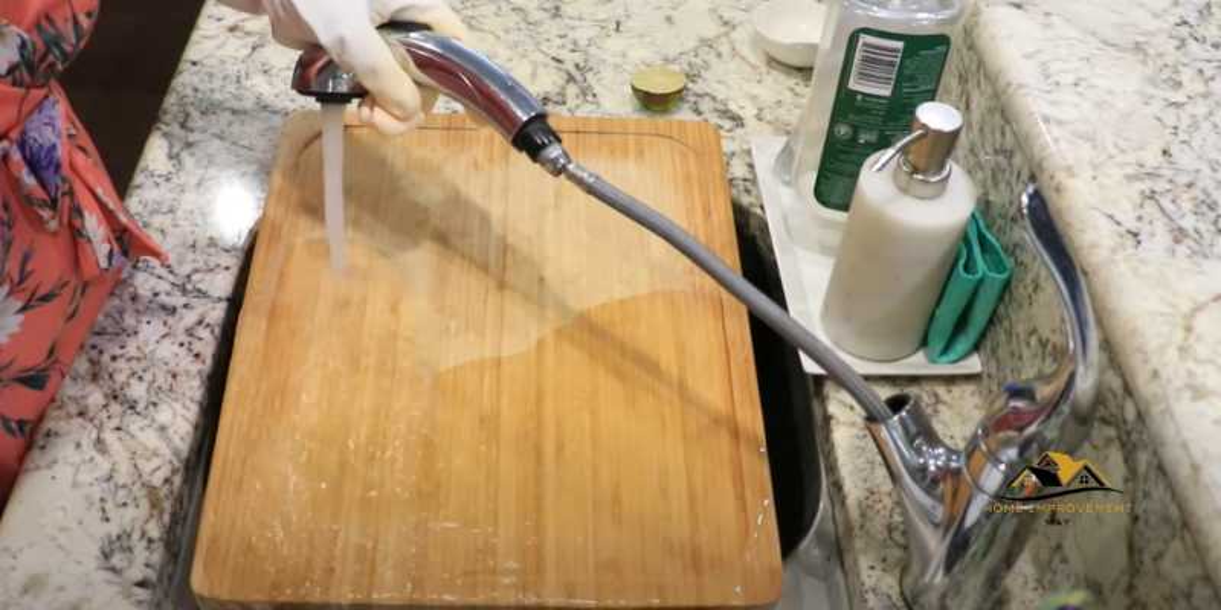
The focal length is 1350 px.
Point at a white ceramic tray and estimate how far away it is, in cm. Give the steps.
Position in the image: (818, 267)
Opposite edges: (751, 139), (898, 374)
Size in pixels = √((898 − 751)² + (374 − 139)²) = 277 px
True size ≈ 22.5 cm
Distance from the camera = focal length × true size / size in pixels = 1350 × 22.5 / 277 = 109.7 cm
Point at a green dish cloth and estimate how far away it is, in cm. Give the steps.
Position in the image: (968, 295)
Opposite edges: (943, 363), (991, 234)
Size in pixels = √((991 − 943)² + (363 − 234)²) = 138 px
True size ≈ 10.0 cm
Distance from the camera = focal length × true size / size in pixels = 1350 × 10.0 / 138 = 97.8 cm
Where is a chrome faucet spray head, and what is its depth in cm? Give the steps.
Position in the image: (446, 78)
Opposite edges: (306, 51), (544, 112)
Size in pixels = √((544 − 306)² + (112 − 51)²) = 246 px
True size ≈ 17.6 cm
Distance from the camera = focal length × true size / size in pixels = 1350 × 17.6 / 246 = 96.6 cm
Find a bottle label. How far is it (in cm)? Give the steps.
Position in the image: (875, 102)
Opposite edges: (818, 202), (914, 35)
Size in pixels = √((914 − 818)² + (202 − 35)²) = 193 px
True size ≈ 14.3 cm
Distance from the camera = focal length × true size / size in pixels = 1350 × 14.3 / 193 = 100.0 cm
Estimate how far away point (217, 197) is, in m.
1.130
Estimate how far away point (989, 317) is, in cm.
100.0
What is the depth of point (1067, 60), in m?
0.972
